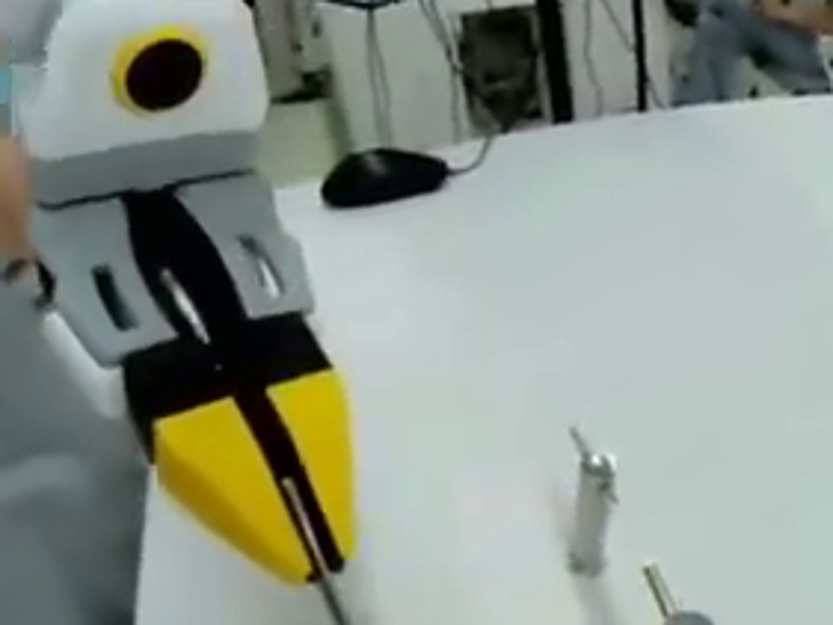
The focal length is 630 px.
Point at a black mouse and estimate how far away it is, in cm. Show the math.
Position in the image: (374, 176)
Endpoints: (320, 188), (445, 163)
Size in the image = √((445 − 320)² + (188 − 163)²) = 127 px
Real size ≈ 10.9 cm
Depth = focal length × real size ÷ size in the image = 630 × 10.9 ÷ 127 = 54.1 cm
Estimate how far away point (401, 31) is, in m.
1.758
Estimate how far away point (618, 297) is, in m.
0.353
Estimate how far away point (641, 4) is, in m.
1.488
